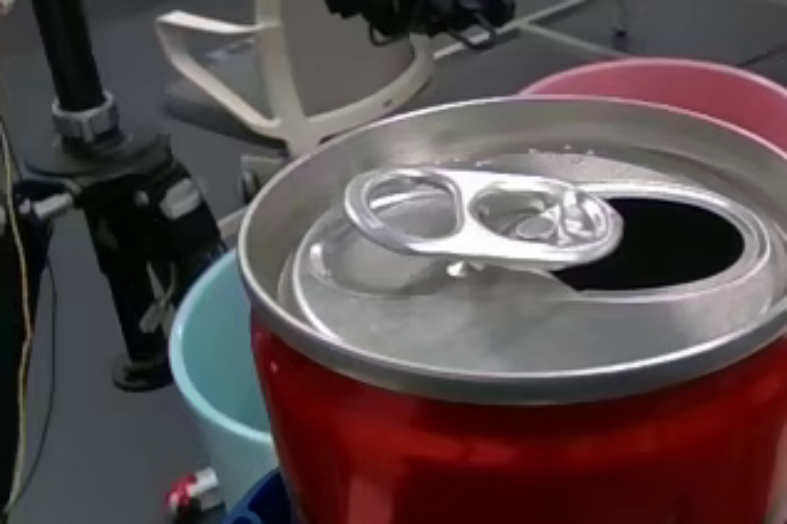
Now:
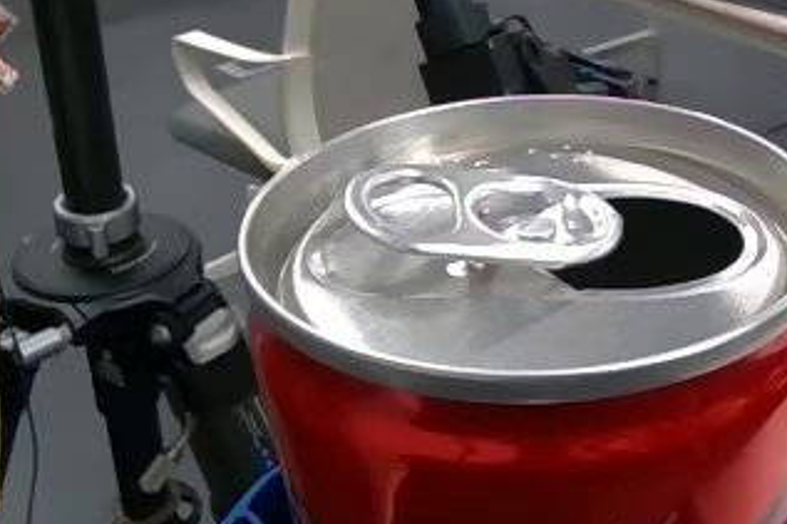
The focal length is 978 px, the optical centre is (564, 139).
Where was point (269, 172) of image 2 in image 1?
[256, 140]
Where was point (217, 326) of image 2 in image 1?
[184, 191]
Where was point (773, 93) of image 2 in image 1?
[737, 35]
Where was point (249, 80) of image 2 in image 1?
[232, 58]
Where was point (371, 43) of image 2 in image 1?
hidden
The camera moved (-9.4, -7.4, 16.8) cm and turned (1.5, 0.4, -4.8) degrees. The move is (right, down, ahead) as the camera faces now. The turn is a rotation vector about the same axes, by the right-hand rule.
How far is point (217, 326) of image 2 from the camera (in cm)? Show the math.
Match in image 1: (184, 191)
Lens distortion: small
Without the rotation = (184, 191) rotated by (-1.5, -0.4, 4.8) degrees = (172, 184)
Shift in y = 184 - 326 = -142 px
Pixels from centre = 184 - 139 = 45 px
Depth = (focal length * move down - pixels from centre * move ahead) / shift = (978 * (-7.4) - 45 * 16.8) / (-142) = (-7237.2 - 756) / (-142) = -7993.2 / (-142) = 56.3 cm
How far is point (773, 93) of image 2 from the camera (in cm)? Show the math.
Match in image 1: (737, 35)
Lens distortion: small
Without the rotation = (737, 35) rotated by (-1.5, -0.4, 4.8) degrees = (737, 75)
Shift in x = 737 - 773 = -36 px
Pixels from centre = 737 - 564 = 173 px
Depth = (focal length * move right - pixels from centre * move ahead) / shift = (978 * (-9.4) - 173 * 16.8) / (-36) = (-9193.2 - 2906.4) / (-36) = -12099.6 / (-36) = 336.1 cm
